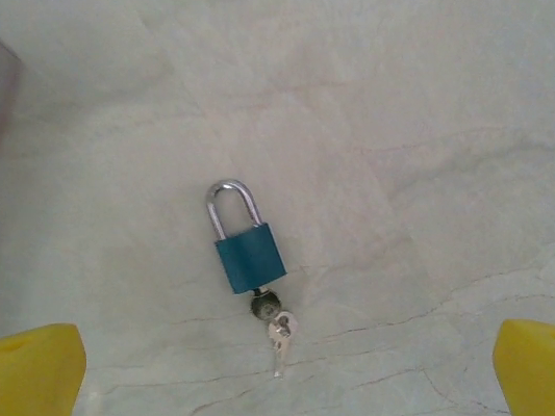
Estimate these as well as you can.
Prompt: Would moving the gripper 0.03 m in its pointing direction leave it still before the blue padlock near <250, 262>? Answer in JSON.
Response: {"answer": true}

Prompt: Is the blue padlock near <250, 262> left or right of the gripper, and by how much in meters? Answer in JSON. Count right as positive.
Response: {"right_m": -0.015}

